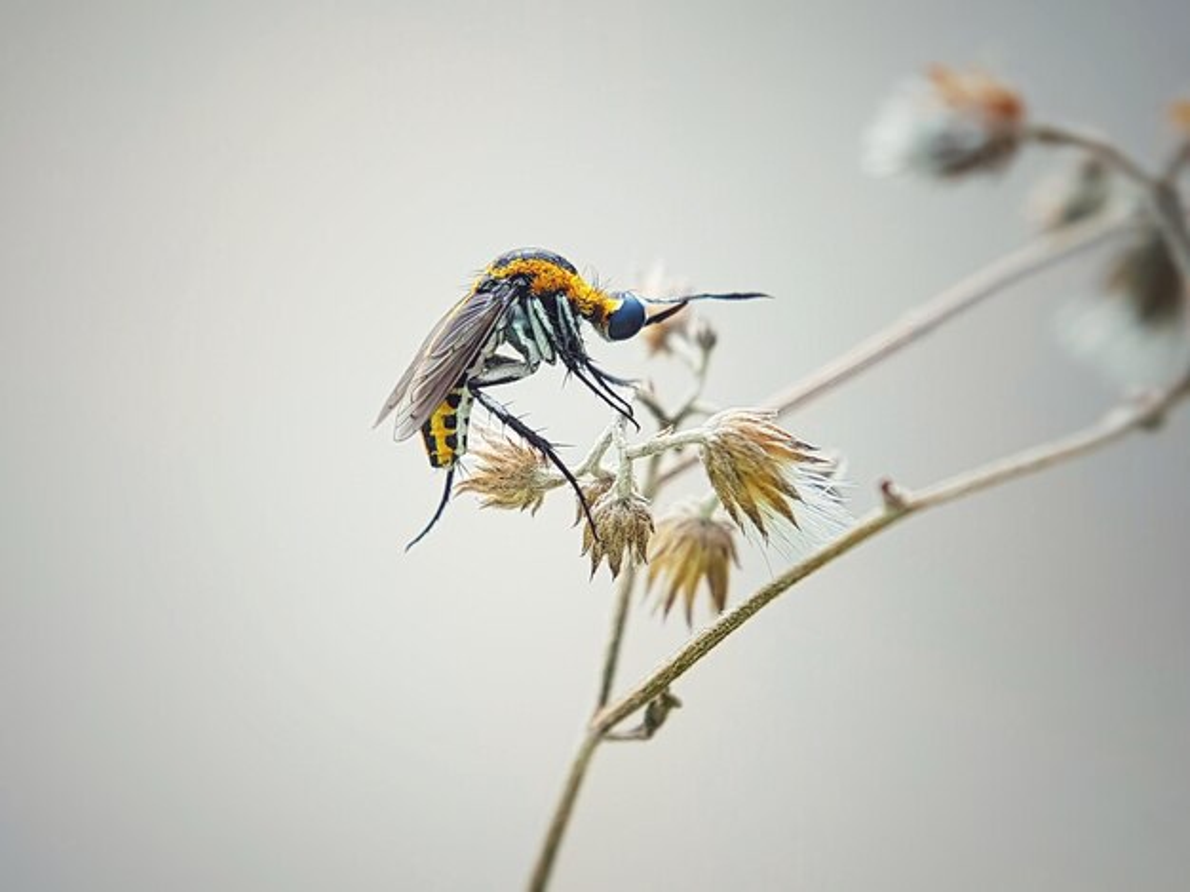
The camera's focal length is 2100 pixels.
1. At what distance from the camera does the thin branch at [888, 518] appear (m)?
Looks like 0.076 m.
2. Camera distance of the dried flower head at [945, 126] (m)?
0.095 m or so.
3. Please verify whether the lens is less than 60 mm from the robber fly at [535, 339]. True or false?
false
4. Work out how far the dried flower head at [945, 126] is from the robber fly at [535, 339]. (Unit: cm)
Straight line: 3.1 cm.
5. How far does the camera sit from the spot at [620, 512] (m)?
0.068 m from the camera.
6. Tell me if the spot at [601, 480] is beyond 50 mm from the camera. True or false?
true
